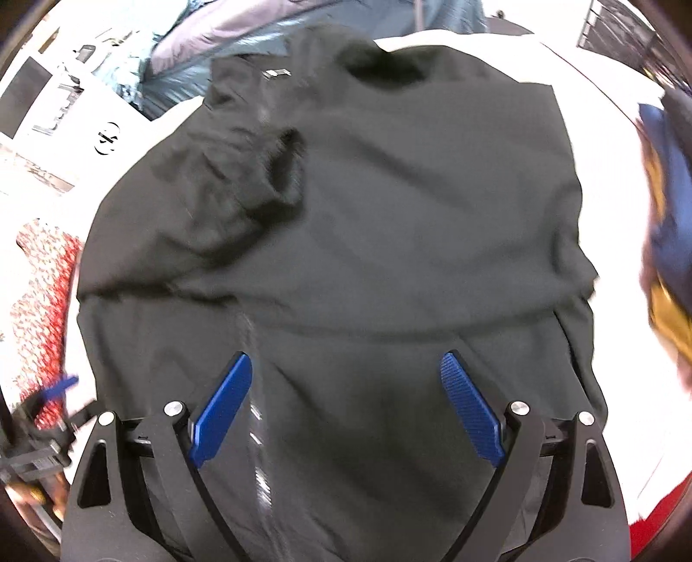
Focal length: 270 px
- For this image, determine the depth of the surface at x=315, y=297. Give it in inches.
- Roughly 7.8 inches
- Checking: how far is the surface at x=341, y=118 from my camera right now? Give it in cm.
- Roughly 23.0 centimeters
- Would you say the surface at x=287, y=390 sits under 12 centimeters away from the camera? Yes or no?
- No
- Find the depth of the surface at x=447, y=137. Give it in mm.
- Roughly 203 millimeters
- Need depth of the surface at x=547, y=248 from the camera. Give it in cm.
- Roughly 16.5 centimeters
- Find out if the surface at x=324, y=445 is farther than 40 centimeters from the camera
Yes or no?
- No
